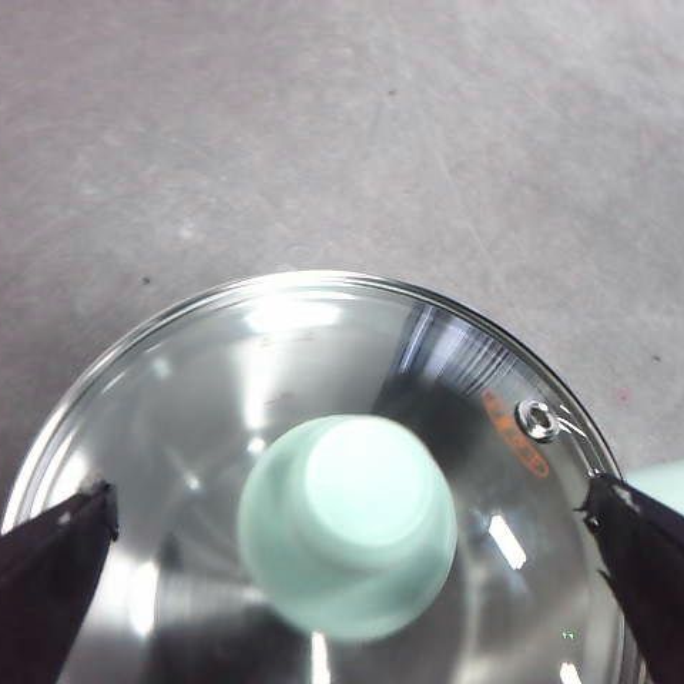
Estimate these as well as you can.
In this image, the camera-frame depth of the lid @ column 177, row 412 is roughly 18cm.
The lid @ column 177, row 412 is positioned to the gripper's left.
